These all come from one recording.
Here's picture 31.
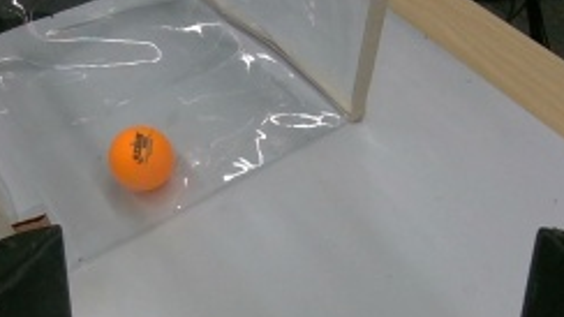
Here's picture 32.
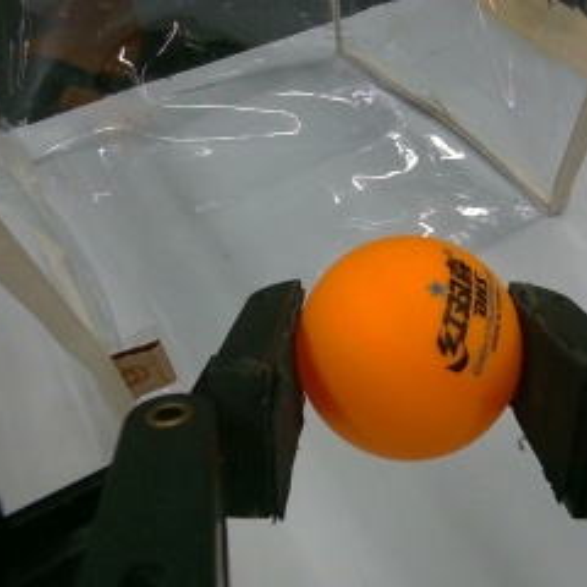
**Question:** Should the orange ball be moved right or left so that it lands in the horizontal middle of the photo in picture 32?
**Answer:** left

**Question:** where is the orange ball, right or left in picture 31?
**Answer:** left

